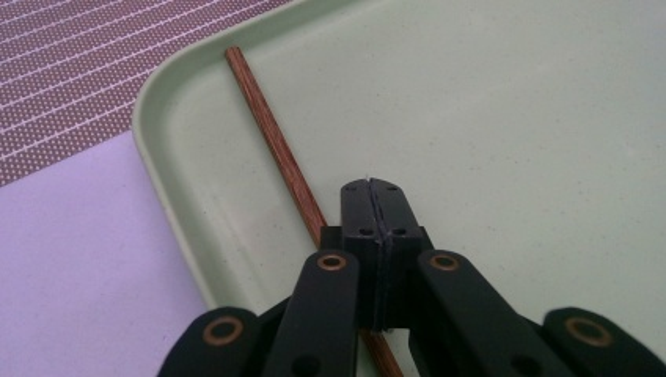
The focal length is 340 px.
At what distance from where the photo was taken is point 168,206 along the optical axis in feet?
0.343

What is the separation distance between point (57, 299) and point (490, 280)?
0.454ft

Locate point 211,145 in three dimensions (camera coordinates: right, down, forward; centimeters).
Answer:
(-4.6, -1.6, 12.9)

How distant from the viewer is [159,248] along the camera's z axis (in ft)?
0.375

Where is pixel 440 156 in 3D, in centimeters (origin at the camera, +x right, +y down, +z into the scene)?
(4.0, -1.2, 12.8)

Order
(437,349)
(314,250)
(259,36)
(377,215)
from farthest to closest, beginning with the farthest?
(259,36), (314,250), (377,215), (437,349)

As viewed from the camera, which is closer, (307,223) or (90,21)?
(307,223)

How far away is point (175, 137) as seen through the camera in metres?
0.129

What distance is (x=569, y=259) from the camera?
0.112 m

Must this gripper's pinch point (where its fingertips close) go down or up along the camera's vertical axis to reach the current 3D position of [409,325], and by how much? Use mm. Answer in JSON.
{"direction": "down", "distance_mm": 24}

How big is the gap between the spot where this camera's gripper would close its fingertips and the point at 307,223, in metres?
0.019

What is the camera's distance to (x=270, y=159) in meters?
0.127

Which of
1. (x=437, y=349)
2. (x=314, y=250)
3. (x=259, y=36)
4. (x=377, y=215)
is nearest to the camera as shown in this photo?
(x=437, y=349)

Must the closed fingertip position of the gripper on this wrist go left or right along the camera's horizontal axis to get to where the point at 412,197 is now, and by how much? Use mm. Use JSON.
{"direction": "right", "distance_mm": 18}

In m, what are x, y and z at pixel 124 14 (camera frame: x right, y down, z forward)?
(-0.100, -0.083, 0.161)

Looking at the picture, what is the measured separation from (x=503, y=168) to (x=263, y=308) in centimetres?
9.8

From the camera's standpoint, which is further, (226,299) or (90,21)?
(90,21)

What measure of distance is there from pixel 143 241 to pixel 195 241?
0.077 feet

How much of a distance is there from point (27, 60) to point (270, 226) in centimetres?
13.8

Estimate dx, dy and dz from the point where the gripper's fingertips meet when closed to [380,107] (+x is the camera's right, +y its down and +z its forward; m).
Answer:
(0.009, -0.040, 0.023)

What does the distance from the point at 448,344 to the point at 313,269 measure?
0.090ft

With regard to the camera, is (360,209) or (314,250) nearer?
(360,209)

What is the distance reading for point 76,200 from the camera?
0.400 ft

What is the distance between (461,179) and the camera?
124 millimetres

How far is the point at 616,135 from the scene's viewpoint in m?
0.132

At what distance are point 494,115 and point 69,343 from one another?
16.6 centimetres

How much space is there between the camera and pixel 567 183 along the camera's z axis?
0.404 feet
